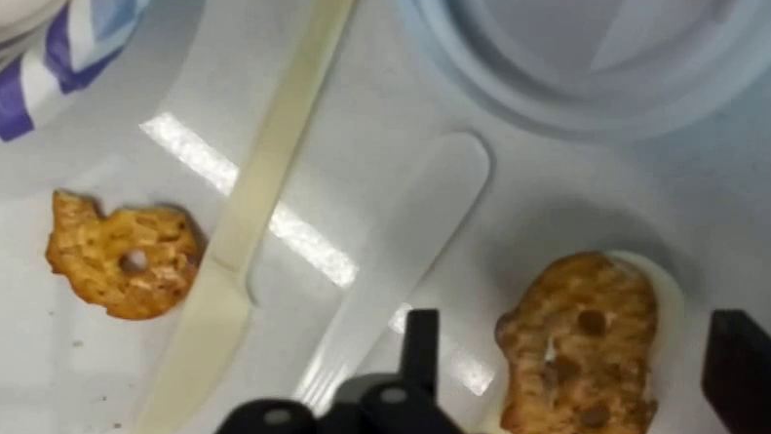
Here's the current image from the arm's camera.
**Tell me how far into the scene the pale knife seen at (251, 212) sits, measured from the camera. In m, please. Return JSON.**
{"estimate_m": 0.187}

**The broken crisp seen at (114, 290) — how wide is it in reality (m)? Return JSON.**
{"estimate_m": 0.041}

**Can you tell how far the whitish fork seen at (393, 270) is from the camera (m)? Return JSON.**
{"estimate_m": 0.189}

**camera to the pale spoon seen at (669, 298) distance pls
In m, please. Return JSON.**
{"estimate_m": 0.178}

